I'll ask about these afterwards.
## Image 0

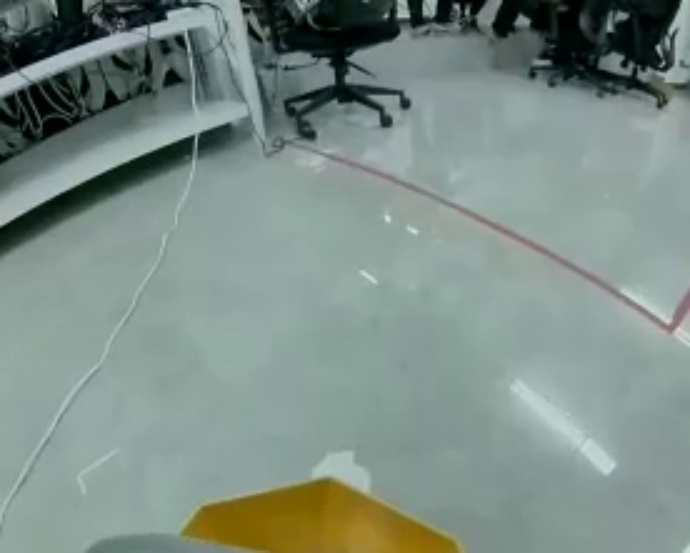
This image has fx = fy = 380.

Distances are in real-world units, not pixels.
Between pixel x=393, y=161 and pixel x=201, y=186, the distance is 2.4 feet.
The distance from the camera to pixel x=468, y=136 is 5.6 feet.
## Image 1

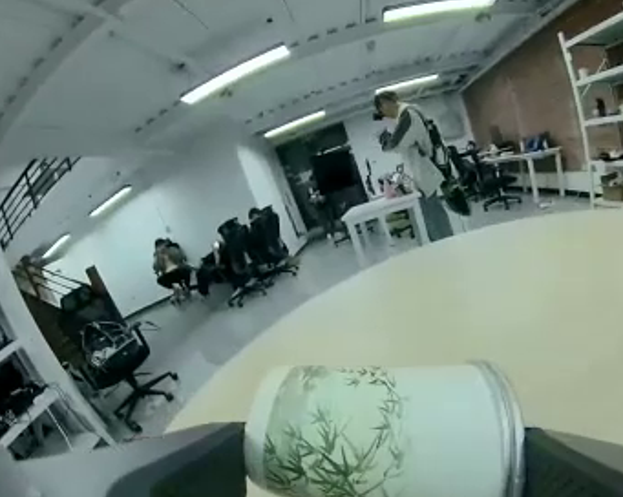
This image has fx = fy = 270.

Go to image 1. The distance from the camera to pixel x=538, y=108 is 11.1 feet.
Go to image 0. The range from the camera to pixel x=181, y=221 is 4.0 feet.
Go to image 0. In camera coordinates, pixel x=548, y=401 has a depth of 1.9 feet.
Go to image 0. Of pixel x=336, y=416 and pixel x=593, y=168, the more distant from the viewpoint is pixel x=593, y=168.
